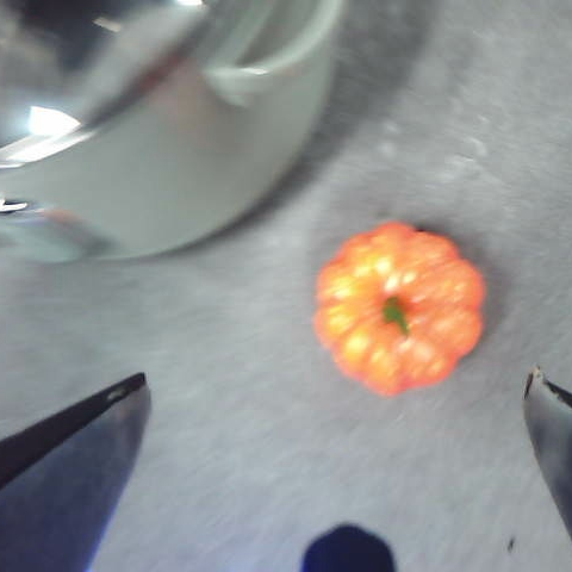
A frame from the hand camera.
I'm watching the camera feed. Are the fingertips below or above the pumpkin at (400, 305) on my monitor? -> below
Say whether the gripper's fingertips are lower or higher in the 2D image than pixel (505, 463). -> higher
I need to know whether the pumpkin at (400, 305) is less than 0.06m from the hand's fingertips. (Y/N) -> N
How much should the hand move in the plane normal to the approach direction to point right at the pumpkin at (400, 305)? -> right: 0.029m, then down: 0.027m
